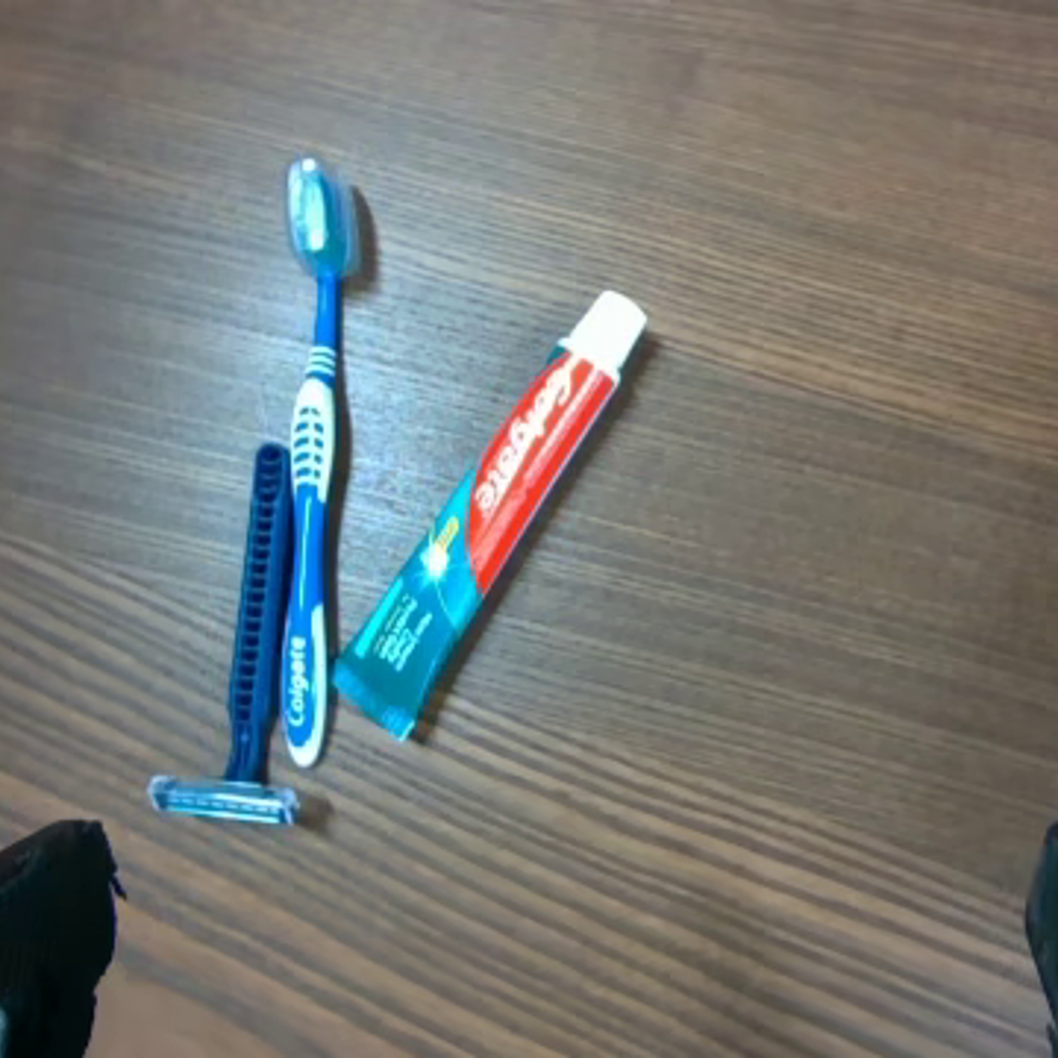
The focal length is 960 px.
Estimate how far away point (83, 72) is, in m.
0.340
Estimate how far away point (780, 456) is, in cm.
28.9
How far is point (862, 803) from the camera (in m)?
0.271
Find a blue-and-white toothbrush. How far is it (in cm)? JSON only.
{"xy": [324, 239], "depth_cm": 29.7}
